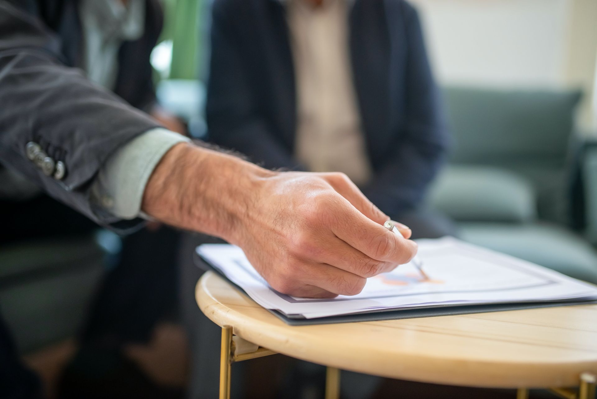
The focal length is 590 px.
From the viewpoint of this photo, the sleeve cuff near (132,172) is 20 inches away.
